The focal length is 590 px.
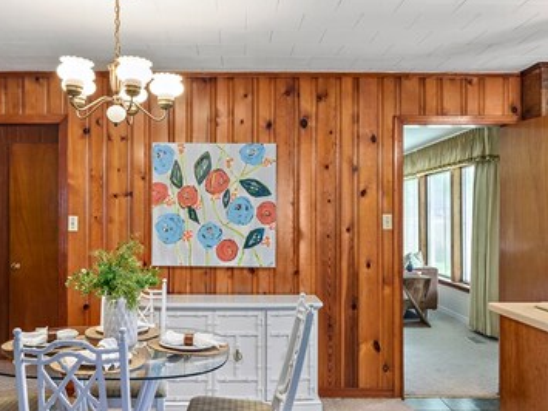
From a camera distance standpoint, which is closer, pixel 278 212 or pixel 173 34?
pixel 173 34

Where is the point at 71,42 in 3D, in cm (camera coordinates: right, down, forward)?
(-126, -101, 360)

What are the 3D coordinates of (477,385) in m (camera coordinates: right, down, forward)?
(1.61, 1.43, 4.77)

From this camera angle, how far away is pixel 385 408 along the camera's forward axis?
414cm

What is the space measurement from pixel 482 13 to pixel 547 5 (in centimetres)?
30

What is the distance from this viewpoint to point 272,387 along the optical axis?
391cm

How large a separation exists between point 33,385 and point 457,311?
5969 mm

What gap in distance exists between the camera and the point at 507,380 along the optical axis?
2.94 m

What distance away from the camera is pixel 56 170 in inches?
211

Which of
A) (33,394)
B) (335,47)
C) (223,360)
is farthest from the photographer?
(335,47)

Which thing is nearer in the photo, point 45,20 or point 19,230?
point 45,20

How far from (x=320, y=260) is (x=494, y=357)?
2375 mm

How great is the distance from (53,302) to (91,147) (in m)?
1.86

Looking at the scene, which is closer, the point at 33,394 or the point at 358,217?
the point at 33,394

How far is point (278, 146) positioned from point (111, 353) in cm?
263

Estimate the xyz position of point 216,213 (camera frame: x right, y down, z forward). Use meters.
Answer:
(-0.43, 0.06, 4.31)

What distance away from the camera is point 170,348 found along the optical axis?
8.52 ft

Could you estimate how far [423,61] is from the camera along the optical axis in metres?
4.16

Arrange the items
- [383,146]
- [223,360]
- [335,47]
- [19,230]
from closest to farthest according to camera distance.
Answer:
[223,360]
[335,47]
[383,146]
[19,230]

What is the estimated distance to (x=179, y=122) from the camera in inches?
171

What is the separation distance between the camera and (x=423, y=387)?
4695mm

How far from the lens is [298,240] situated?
4.40 m

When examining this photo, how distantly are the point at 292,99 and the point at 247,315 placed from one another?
1.64 metres
